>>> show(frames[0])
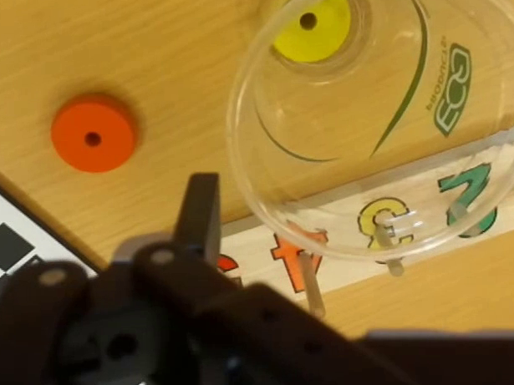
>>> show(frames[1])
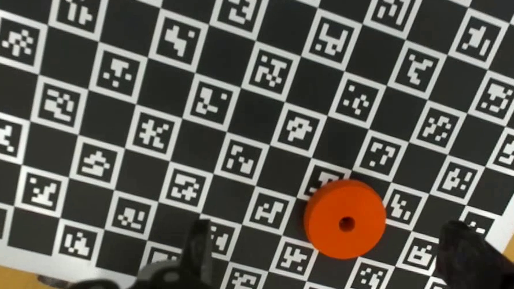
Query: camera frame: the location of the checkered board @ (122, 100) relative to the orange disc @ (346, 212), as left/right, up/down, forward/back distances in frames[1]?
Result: Left by 9.6cm / up by 4.8cm / back by 1.1cm
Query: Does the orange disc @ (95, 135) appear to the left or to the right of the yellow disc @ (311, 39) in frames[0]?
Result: Left
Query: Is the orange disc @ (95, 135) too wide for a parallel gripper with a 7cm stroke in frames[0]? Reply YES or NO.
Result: NO
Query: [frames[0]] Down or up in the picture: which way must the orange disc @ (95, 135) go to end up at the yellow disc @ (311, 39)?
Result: Up
